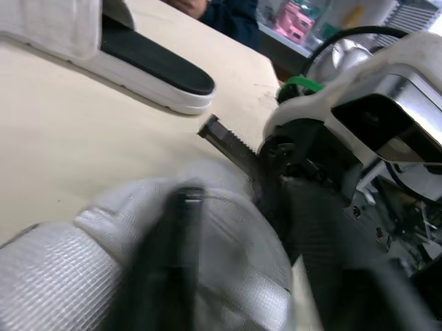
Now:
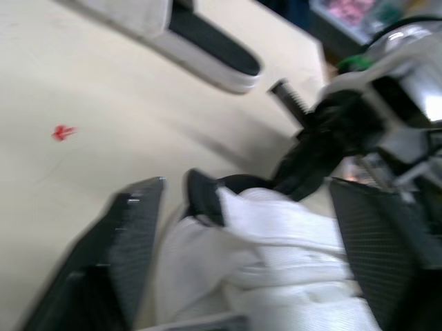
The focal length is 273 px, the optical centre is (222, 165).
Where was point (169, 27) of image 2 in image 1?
[101, 48]
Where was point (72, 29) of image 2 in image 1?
out of view
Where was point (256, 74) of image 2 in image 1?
[209, 93]
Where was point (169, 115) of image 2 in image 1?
[107, 148]
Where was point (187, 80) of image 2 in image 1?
[130, 105]
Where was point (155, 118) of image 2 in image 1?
[89, 155]
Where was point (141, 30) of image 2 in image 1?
[69, 53]
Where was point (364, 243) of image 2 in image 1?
on the gripper
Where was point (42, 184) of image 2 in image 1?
out of view
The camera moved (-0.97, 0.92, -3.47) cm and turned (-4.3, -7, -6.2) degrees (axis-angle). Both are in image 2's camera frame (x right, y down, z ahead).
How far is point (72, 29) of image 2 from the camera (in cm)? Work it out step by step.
Match in image 1: out of view, so can't triangulate
Depth by eye ≈ 25.5 cm
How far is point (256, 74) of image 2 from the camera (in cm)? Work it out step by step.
Match in image 1: (209, 93)
Lens distortion: small
Corrected for the turn = (209, 93) rotated by (4.3, 7, 6.2) degrees = (252, 71)
Parallax in x = 252 − 256 = -4 px, too small to triangulate
Depth by eye ≈ 30.9 cm
